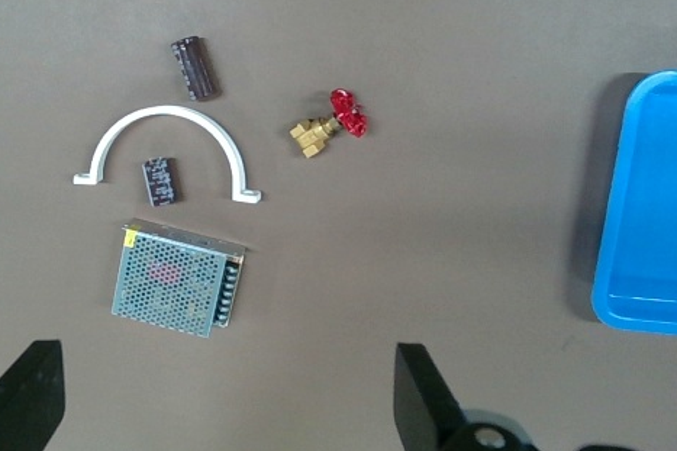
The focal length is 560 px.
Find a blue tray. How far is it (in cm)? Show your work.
Pixel: (660, 260)
Opposite edges: (657, 74), (657, 331)
Apparent size = 331 - 74 = 257 px
True size: about 25.9 cm
Distance = focal length * true size / apparent size = 560 * 25.9 / 257 = 56.4 cm
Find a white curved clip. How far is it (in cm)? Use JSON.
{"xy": [90, 177], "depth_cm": 59.5}
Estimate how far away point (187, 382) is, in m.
0.653
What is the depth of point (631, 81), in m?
0.557
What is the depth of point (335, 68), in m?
0.578
